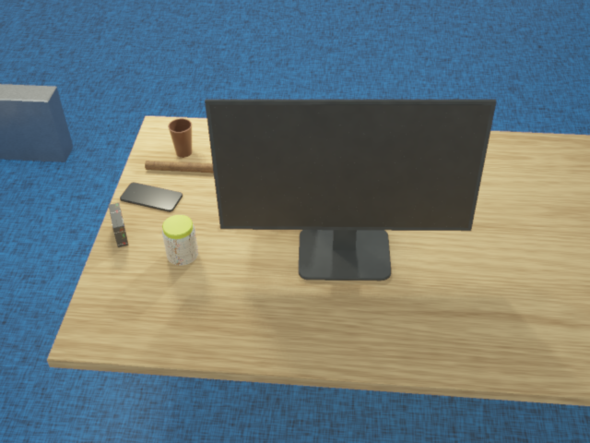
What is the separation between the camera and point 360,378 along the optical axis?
62.66 inches

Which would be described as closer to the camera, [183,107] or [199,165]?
[199,165]

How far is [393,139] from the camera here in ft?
5.249

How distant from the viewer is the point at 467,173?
1656 millimetres

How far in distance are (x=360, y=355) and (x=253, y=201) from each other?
16.46 inches

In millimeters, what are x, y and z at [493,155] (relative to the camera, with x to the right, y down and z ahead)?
(550, -182, 2114)

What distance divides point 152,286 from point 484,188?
0.896m

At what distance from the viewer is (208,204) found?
1992mm

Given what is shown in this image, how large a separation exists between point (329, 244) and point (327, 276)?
10.6cm

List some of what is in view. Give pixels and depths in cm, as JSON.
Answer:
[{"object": "monitor", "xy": [348, 173], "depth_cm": 166.6}, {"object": "box", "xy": [118, 225], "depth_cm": 184.1}]

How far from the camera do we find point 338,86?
3752 mm

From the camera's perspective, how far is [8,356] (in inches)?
102.72

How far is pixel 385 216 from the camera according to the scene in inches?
68.99

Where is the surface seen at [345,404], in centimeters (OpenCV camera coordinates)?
(16.1, 58.6, 244.6)

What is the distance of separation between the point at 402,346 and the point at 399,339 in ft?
0.067

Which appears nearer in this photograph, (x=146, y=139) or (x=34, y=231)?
(x=146, y=139)

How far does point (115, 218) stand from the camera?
1.860 m

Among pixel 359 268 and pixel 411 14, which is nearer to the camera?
pixel 359 268
